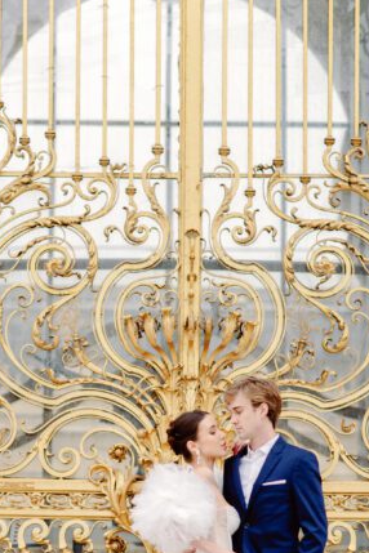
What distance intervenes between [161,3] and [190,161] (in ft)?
2.83

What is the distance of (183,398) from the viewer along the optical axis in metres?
11.1

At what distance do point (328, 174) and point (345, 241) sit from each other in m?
0.35

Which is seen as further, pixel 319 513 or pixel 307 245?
pixel 307 245

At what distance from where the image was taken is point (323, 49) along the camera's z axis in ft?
37.9

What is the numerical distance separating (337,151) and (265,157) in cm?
37

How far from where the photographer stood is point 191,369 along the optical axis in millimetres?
11128

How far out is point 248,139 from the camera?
11.5 metres

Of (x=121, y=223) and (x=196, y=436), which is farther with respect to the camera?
(x=121, y=223)

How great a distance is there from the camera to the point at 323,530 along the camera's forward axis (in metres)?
8.25

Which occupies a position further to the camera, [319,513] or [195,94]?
[195,94]

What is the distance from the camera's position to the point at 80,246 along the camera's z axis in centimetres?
1135

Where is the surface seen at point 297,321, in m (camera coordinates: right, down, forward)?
(0.56, 0.22, 11.26)

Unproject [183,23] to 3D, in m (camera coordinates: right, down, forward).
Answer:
(0.00, -1.29, 11.52)

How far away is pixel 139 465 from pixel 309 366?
970 mm

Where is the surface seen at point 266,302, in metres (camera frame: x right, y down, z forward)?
(0.41, 0.13, 11.27)

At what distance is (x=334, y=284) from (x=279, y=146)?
77 centimetres

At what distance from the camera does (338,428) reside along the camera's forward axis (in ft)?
36.6

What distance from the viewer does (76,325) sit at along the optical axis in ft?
36.9

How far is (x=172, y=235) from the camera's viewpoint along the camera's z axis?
37.3 ft

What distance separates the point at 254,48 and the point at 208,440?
3799 mm
